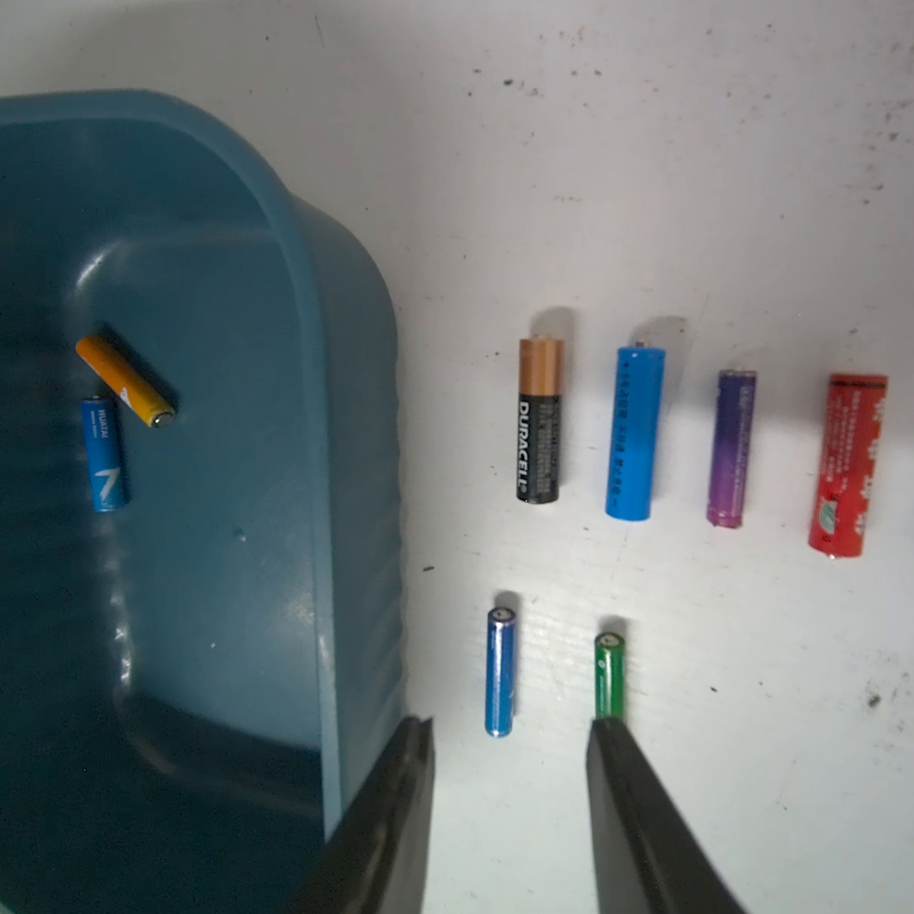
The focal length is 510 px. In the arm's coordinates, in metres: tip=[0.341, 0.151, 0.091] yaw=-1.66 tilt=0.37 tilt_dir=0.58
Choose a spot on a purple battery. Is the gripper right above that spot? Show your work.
Purple battery: at (737, 382)
Where the gripper would land: (557, 569)
Offset right in the picture ≈ 0.051 m
Offset up in the picture ≈ 0.061 m
Picture right, in the arm's axes = (cos(yaw), sin(yaw)) = (cos(-1.66), sin(-1.66)) = (-0.089, -0.996)
Picture up, in the arm's axes = (-sin(yaw), cos(yaw)) = (0.996, -0.089)
Move = offset right × picture right + offset up × picture up = 0.051 × (-0.089, -0.996) + 0.061 × (0.996, -0.089) = (0.056, -0.056) m
Goal = tip + move = (0.341, 0.151) + (0.056, -0.056) = (0.397, 0.095) m
Length of the move = √(0.056² + (-0.056)²) = 0.079 m
Lined up (within 0.02 m)? 0.079 ≥ 0.02, so no
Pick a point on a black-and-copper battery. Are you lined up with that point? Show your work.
Black-and-copper battery: at (539, 375)
Where the gripper would land: (557, 569)
Offset right in the picture ≈ -0.006 m
Offset up in the picture ≈ 0.062 m
Picture right, in the arm's axes = (cos(yaw), sin(yaw)) = (cos(-1.66), sin(-1.66)) = (-0.089, -0.996)
Picture up, in the arm's axes = (-sin(yaw), cos(yaw)) = (0.996, -0.089)
Move = offset right × picture right + offset up × picture up = -0.006 × (-0.089, -0.996) + 0.062 × (0.996, -0.089) = (0.062, 0.000) m
Goal = tip + move = (0.341, 0.151) + (0.062, 0.000) = (0.403, 0.151) m
Length of the move = √(0.062² + 0.000²) = 0.062 m
Lined up (within 0.02 m)? 0.062 ≥ 0.02, so no
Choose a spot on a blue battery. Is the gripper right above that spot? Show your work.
Blue battery: at (641, 363)
Where the gripper would land: (557, 569)
Offset right in the picture ≈ 0.024 m
Offset up in the picture ≈ 0.065 m
Picture right, in the arm's axes = (cos(yaw), sin(yaw)) = (cos(-1.66), sin(-1.66)) = (-0.089, -0.996)
Picture up, in the arm's axes = (-sin(yaw), cos(yaw)) = (0.996, -0.089)
Move = offset right × picture right + offset up × picture up = 0.024 × (-0.089, -0.996) + 0.065 × (0.996, -0.089) = (0.063, -0.030) m
Goal = tip + move = (0.341, 0.151) + (0.063, -0.030) = (0.404, 0.121) m
Length of the move = √(0.063² + (-0.030)²) = 0.070 m
Lined up (within 0.02 m)? 0.070 ≥ 0.02, so no
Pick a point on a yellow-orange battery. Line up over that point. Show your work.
Yellow-orange battery: at (108, 363)
Where the gripper would land: (557, 569)
Offset right in the picture ≈ -0.170 m
Offset up in the picture ≈ 0.064 m
Picture right, in the arm's axes = (cos(yaw), sin(yaw)) = (cos(-1.66), sin(-1.66)) = (-0.089, -0.996)
Picture up, in the arm's axes = (-sin(yaw), cos(yaw)) = (0.996, -0.089)
Move = offset right × picture right + offset up × picture up = -0.170 × (-0.089, -0.996) + 0.064 × (0.996, -0.089) = (0.079, 0.164) m
Goal = tip + move = (0.341, 0.151) + (0.079, 0.164) = (0.420, 0.315) m
Length of the move = √(0.079² + 0.164²) = 0.182 m
Lined up already (within 0.02 m)? 0.182 ≥ 0.02, so no
